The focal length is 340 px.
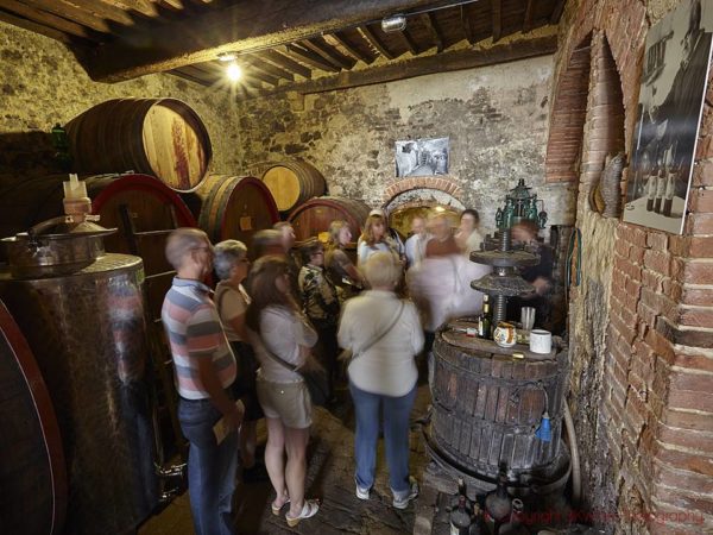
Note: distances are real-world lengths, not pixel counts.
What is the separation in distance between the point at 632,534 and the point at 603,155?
106 inches

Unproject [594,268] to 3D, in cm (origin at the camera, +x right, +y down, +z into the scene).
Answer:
(185, 0, 262)

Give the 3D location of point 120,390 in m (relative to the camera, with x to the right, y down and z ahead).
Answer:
(-1.38, 0.72, 1.97)

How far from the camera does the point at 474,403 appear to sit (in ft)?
7.77

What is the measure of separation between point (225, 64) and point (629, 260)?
578cm

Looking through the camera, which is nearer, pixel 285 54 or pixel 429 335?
pixel 429 335

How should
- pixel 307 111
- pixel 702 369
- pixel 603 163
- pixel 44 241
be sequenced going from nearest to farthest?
pixel 702 369, pixel 44 241, pixel 603 163, pixel 307 111

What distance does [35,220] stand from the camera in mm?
2338

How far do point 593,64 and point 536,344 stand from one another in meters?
2.46

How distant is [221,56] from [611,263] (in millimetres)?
4057

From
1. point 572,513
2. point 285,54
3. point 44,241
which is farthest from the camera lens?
point 285,54

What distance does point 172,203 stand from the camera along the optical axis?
3.18m

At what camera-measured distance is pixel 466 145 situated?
5.54m

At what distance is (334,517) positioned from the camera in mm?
2422

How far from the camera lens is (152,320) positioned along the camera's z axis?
2.64 metres

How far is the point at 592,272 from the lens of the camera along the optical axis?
2678 mm

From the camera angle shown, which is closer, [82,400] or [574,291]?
[82,400]

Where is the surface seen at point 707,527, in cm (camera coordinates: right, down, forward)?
(139, 103, 134)

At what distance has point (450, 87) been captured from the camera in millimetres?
5484

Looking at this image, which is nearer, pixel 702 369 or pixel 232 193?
pixel 702 369

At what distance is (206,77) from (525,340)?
6249mm

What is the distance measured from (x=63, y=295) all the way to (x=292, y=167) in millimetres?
4359

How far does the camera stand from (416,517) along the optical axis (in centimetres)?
225
